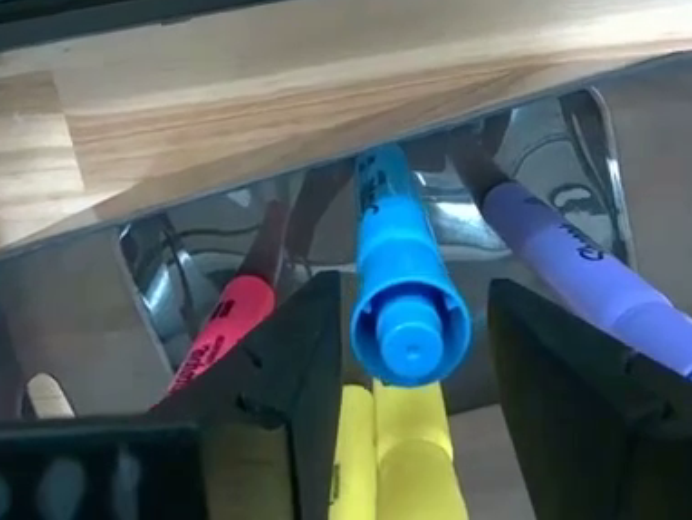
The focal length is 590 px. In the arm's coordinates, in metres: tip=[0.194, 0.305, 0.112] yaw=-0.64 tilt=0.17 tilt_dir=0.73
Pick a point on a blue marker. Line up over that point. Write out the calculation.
Blue marker: pixel (410, 330)
Where the gripper would land: (423, 301)
Gap right in the image ≈ -0.005 m
Gap up in the image ≈ 0.006 m (measured in the arm's xy plane; from this camera angle, the point appears below the landing spot)
Image right, in the arm's axes = (cos(yaw), sin(yaw)) = (cos(-0.64), sin(-0.64)) = (0.802, -0.597)
Image up, in the arm's axes = (-sin(yaw), cos(yaw)) = (0.597, 0.802)
Move = gap right × image right + gap up × image up = -0.005 × (0.802, -0.597) + 0.006 × (0.597, 0.802) = (0.000, 0.008) m
Goal = tip + move = (0.194, 0.305) + (0.000, 0.008) = (0.194, 0.313) m
Distance to move = √(0.000² + 0.008²) = 0.008 m
Lined up before the move (within 0.02 m)? 0.008 < 0.02, so yes
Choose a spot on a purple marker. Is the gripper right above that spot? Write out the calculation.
Purple marker: pixel (607, 294)
Where the gripper would land: (423, 301)
Gap right in the image ≈ 0.039 m
Gap up in the image ≈ -0.002 m
Image right, in the arm's axes = (cos(yaw), sin(yaw)) = (cos(-0.64), sin(-0.64)) = (0.802, -0.597)
Image up, in the arm's axes = (-sin(yaw), cos(yaw)) = (0.597, 0.802)
Move = gap right × image right + gap up × image up = 0.039 × (0.802, -0.597) + (-0.002) × (0.597, 0.802) = (0.030, -0.025) m
Goal = tip + move = (0.194, 0.305) + (0.030, -0.025) = (0.224, 0.280) m
Distance to move = √(0.030² + (-0.025)²) = 0.039 m
Lined up (within 0.02 m)? 0.039 ≥ 0.02, so no
